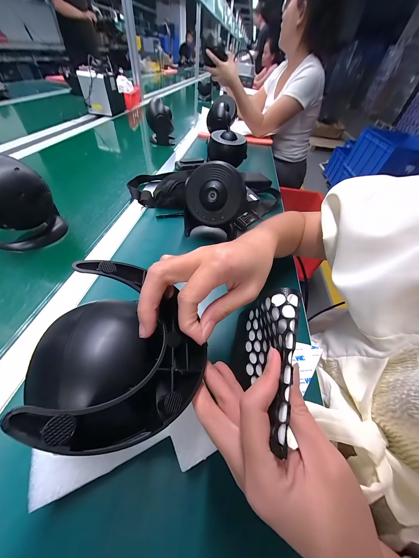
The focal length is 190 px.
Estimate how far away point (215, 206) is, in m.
0.336
